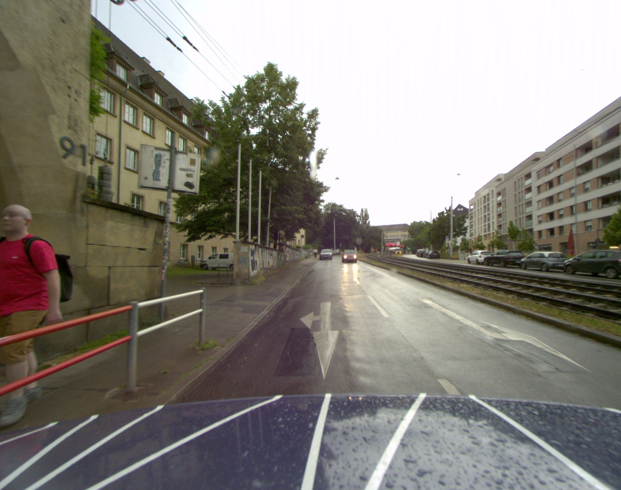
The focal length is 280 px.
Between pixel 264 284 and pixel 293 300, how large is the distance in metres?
3.89

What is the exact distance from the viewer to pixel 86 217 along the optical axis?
4285 mm

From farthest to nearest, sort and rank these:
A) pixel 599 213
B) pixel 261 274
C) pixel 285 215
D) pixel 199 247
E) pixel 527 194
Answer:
1. pixel 527 194
2. pixel 599 213
3. pixel 199 247
4. pixel 285 215
5. pixel 261 274

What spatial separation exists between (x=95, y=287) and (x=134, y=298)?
3.22ft

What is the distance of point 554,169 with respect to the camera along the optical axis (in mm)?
48699

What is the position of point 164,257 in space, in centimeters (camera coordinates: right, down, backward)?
(-283, 25, -568)

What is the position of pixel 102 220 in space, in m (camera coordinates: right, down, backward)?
(-3.19, -0.36, -4.58)

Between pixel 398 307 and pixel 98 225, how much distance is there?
22.3 feet

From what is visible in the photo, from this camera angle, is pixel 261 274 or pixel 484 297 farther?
pixel 261 274

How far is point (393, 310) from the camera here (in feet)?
23.8

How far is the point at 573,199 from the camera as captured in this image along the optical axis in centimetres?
4178

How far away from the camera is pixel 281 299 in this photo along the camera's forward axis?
968 cm

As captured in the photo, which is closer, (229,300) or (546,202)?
(229,300)

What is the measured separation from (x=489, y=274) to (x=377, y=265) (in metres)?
10.1

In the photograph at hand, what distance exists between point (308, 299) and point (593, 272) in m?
17.5

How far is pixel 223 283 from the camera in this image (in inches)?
543

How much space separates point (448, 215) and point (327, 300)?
47390 mm

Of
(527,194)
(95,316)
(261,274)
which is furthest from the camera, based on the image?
(527,194)

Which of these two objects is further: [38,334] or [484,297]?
[484,297]

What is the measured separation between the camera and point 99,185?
17.5 feet

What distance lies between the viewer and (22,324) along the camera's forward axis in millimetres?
2521

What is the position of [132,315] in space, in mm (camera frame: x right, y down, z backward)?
(-3127, 1259, -5142)

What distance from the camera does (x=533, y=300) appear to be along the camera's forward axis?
308 inches
